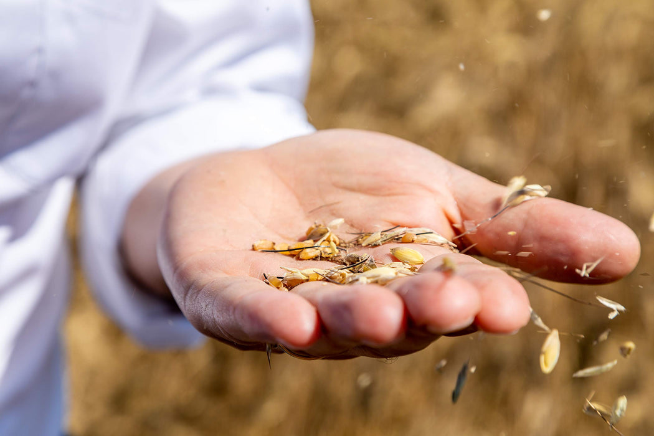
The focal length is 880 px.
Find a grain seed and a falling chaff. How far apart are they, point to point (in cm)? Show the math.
Grain seed: at (550, 352), depth ≈ 23.8 cm
Falling chaff: at (595, 370), depth ≈ 25.3 cm
Offset in the image plane ≈ 1.9 cm
Depth offset = 25.3 − 23.8 = 1.5 cm
Total distance = √(offset in the image plane² + depth offset²) = √(1.9² + 1.5²) = 2.4 cm
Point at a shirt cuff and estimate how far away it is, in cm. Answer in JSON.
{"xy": [144, 166], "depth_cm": 31.5}
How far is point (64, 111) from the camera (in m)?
0.278
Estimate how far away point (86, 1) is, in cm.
26.2
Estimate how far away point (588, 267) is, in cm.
22.5
